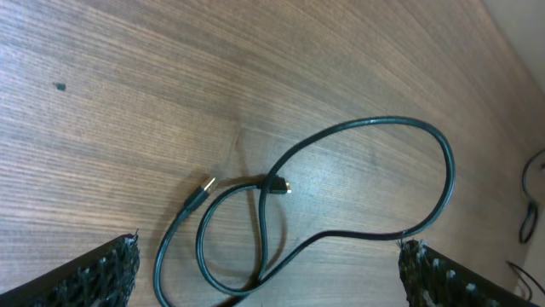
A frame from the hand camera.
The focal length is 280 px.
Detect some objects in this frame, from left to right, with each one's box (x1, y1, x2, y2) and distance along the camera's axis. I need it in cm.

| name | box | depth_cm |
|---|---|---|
| black cable | [153, 178, 215, 307] | 21.6 |
| black cable | [519, 149, 545, 244] | 70.3 |

